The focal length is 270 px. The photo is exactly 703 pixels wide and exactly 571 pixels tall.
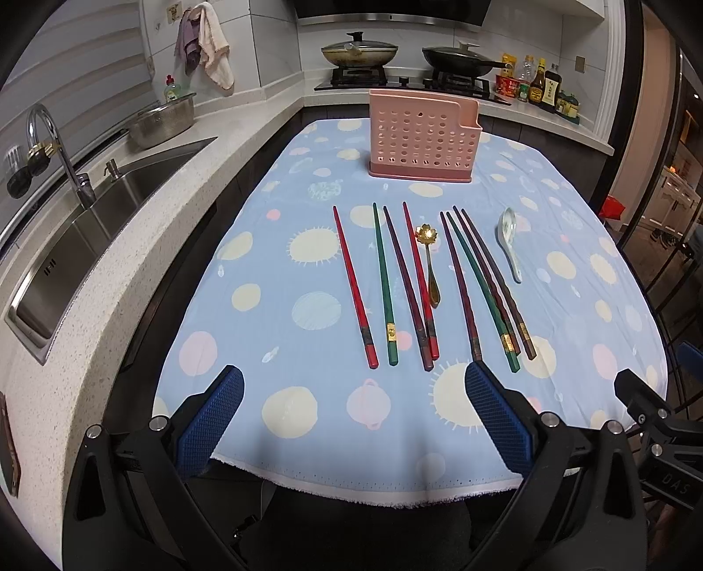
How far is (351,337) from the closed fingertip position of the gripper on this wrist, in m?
0.114

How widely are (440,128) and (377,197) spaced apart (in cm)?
15.4

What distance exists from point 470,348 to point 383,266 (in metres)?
0.129

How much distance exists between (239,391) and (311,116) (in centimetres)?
94.6

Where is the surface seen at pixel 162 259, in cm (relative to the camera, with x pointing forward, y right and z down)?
(27.0, -23.1, -3.1)

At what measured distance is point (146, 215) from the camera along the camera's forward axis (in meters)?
0.300

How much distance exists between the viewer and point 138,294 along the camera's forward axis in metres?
0.231

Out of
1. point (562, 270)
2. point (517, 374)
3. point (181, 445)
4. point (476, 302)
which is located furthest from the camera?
point (562, 270)

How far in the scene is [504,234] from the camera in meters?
0.319

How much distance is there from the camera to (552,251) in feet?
1.018

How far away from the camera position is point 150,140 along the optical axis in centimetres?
57.2

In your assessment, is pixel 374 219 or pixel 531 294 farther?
pixel 374 219

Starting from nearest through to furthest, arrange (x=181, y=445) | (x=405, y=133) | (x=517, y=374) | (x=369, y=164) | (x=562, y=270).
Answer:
(x=181, y=445), (x=517, y=374), (x=562, y=270), (x=405, y=133), (x=369, y=164)

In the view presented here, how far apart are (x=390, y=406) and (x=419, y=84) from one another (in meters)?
1.123

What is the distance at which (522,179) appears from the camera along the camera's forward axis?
1.455 feet

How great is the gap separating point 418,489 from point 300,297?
21.1 centimetres

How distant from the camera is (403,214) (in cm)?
36.0

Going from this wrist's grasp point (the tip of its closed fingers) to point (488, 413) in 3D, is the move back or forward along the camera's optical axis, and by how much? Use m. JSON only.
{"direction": "back", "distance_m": 0.044}

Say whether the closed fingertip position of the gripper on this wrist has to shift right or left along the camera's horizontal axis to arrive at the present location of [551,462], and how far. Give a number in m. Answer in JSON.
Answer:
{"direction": "right", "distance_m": 0.053}

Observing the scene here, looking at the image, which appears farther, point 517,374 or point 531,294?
point 531,294

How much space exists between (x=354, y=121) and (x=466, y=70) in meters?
0.654

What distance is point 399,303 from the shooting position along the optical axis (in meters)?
0.266

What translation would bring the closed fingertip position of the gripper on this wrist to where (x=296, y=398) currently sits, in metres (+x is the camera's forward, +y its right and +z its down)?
(0.076, -0.046, 0.059)

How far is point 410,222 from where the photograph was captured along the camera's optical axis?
1.128ft

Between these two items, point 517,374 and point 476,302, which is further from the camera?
point 476,302

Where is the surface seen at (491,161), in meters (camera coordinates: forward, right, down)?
(0.489, 0.305, -0.269)

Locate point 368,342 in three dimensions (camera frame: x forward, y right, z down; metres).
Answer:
(0.237, 0.015, 0.051)
